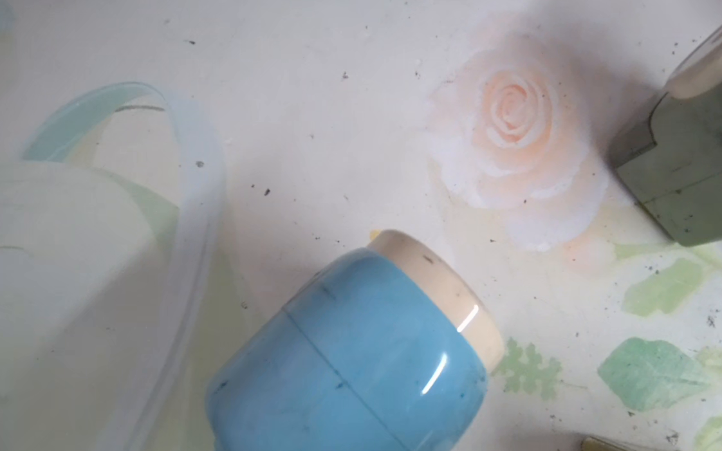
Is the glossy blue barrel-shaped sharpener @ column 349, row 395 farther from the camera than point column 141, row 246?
nope

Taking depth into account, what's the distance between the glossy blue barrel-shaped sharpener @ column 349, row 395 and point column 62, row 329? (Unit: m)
roughly 0.136 m

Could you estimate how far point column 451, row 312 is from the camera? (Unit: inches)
roughly 4.1 in

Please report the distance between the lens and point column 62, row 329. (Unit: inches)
roughly 6.8 in

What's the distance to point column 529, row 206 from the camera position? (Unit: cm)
roughly 19.7 cm

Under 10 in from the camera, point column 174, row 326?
yep

